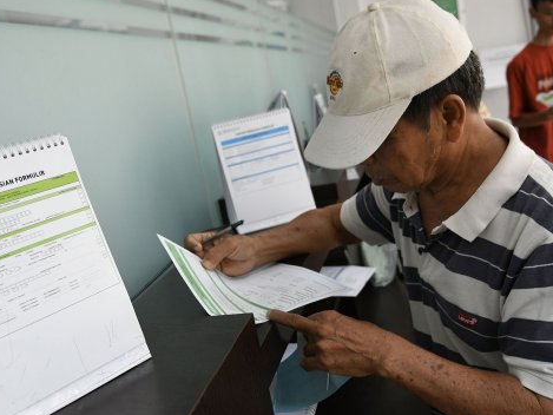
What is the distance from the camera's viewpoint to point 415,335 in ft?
4.29

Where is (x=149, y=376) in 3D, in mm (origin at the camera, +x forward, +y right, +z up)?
(641, -152, -202)

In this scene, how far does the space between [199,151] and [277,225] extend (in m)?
0.43

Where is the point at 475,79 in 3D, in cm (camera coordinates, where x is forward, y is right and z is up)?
(93, 33, 21)

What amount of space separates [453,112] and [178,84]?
2.97ft

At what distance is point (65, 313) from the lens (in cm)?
61

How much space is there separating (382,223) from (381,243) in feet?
0.32

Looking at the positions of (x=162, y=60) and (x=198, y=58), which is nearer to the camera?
(x=162, y=60)

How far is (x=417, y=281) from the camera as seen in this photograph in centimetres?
120

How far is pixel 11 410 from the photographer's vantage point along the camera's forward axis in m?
0.55

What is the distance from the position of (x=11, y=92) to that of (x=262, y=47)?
1.84 metres

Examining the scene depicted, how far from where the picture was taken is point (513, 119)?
2947mm

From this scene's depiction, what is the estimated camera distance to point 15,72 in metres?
0.89

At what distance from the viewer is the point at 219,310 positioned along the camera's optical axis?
2.81 feet

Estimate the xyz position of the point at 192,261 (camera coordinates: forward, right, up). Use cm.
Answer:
(103, -16, -10)

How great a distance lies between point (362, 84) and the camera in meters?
0.86

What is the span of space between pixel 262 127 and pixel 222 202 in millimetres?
289

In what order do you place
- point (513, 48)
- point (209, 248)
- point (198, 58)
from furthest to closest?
point (513, 48)
point (198, 58)
point (209, 248)

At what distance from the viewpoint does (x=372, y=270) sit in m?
1.57

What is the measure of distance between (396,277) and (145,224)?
4.10 ft

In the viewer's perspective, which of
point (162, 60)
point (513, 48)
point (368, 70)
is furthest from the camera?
point (513, 48)

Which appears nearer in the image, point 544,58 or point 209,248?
point 209,248
